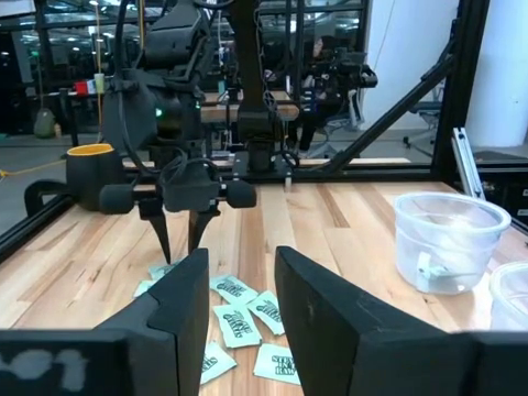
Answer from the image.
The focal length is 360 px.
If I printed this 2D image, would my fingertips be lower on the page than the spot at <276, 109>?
yes
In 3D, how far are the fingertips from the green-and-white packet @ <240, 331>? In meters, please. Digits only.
0.254
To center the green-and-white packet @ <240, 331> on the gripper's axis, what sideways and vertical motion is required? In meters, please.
0.015 to the right; 0.178 down
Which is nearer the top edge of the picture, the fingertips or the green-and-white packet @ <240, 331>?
the fingertips
